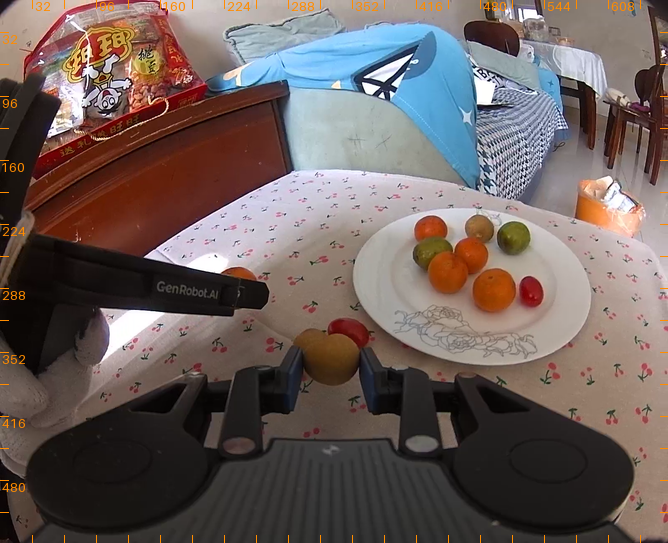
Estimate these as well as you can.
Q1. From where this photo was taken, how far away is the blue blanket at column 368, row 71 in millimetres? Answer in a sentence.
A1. It's roughly 349 millimetres from the lens.

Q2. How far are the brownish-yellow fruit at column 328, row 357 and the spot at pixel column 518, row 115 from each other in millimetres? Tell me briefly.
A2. Best guess: 966 millimetres.

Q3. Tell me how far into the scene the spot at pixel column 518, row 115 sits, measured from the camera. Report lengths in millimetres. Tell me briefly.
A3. Depth: 708 millimetres.

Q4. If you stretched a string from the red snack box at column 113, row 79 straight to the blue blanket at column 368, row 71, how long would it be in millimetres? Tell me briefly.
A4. Roughly 463 millimetres.

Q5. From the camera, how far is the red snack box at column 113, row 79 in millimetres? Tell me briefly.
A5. About 380 millimetres.

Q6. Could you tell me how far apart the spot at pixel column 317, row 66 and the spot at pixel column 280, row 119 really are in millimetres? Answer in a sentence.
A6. I get 129 millimetres.

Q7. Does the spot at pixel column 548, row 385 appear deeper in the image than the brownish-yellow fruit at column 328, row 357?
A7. Yes

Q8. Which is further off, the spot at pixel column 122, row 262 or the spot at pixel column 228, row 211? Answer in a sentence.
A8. The more distant is the spot at pixel column 228, row 211.

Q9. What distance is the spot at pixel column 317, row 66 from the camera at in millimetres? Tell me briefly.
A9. Roughly 393 millimetres from the viewpoint.

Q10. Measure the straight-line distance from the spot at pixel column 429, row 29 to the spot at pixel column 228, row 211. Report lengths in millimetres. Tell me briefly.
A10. About 377 millimetres apart.

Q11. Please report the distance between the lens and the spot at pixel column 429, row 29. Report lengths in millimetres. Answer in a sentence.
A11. It's 277 millimetres away.

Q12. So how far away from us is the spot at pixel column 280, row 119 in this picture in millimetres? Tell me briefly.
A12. Somewhere near 495 millimetres.

